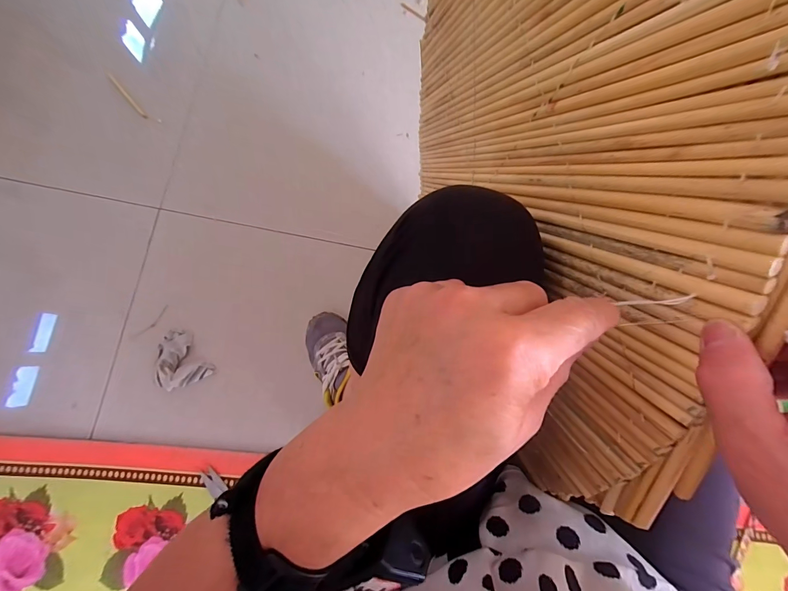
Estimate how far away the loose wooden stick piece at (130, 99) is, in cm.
75.3
